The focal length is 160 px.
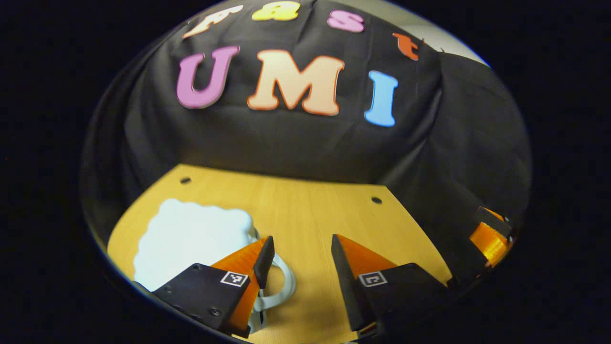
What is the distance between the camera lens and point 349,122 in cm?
54.4

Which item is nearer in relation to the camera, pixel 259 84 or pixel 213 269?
pixel 213 269

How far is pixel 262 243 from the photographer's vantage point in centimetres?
11.9

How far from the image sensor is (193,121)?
0.476m

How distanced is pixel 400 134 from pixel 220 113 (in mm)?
750

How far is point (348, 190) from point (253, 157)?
45.1 centimetres

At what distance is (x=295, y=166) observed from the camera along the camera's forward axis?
0.633 meters

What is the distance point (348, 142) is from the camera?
58.6 cm

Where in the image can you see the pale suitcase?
(190, 239)

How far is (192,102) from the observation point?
42.3cm

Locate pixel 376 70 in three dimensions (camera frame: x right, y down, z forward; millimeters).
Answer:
(292, -491, 440)

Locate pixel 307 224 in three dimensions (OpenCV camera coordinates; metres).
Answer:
(0.003, 0.180, 0.462)

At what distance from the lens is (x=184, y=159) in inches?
23.26

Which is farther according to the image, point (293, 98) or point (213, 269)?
point (293, 98)

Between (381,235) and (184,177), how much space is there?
0.873 m

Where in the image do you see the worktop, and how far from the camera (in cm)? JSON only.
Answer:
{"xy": [315, 215], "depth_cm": 50.7}

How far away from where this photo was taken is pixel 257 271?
7.7 centimetres

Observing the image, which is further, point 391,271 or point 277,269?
point 277,269

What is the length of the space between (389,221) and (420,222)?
32.3 centimetres
